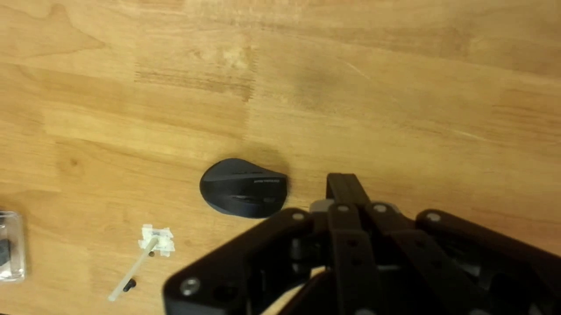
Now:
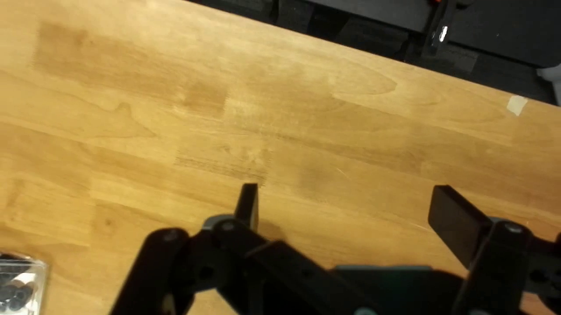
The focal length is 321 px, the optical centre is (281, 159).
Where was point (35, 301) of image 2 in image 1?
[18, 255]
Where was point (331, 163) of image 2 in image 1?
[339, 57]
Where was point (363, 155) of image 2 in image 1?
[383, 40]
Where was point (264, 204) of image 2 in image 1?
[255, 123]
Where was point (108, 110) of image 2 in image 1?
[39, 16]
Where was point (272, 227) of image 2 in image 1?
[267, 152]
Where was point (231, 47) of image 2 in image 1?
out of view
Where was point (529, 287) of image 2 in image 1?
on the gripper
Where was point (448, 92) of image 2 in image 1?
out of view
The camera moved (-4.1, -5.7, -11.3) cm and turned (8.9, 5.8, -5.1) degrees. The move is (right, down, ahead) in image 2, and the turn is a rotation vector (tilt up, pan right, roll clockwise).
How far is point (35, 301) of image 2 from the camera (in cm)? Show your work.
Same point in image 1: (18, 255)
Lens distortion: small
With the camera's turn undone = (18, 255) rotated by (-8.9, -5.8, 5.1) degrees = (-72, 296)
Parallax in x = -72 − 35 = -107 px
Pixels from centre = -72 − 281 = -353 px
Depth = (focal length × move right − pixels from centre × move ahead) / parallax = (321 × (-4.1) − (-353) × (-11.3)) / (-107) = (-1316.1 − 3988.9) / (-107) = -5305 / (-107) = 49.6 cm
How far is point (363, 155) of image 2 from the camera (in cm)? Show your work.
Same point in image 1: (383, 40)
Lens distortion: small
With the camera's turn undone = (383, 40) rotated by (-8.9, -5.8, 5.1) degrees = (352, 104)
Parallax in y = 104 − 155 = -51 px
Pixels from centre = 104 − 159 = -55 px
Depth = (focal length × move down − pixels from centre × move ahead) / parallax = (321 × (-5.7) − (-55) × (-11.3)) / (-51) = (-1829.7 − 621.5) / (-51) = -2451.2 / (-51) = 48.1 cm
